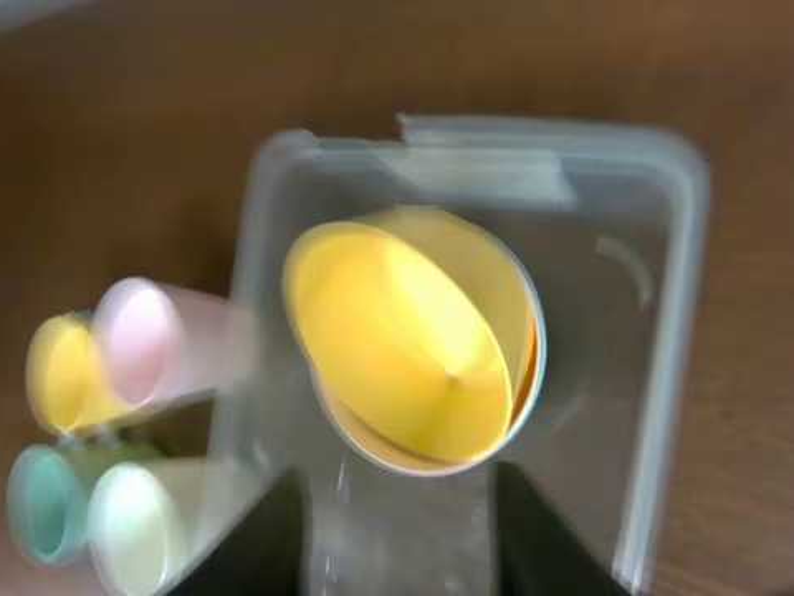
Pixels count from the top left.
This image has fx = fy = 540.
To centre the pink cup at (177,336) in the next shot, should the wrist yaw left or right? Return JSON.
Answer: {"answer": "left"}
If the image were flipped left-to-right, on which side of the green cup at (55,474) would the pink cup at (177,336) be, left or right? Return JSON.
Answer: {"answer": "left"}
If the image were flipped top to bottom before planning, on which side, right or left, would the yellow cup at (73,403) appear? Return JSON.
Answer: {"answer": "left"}
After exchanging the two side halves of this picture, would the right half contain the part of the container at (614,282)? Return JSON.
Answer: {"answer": "no"}
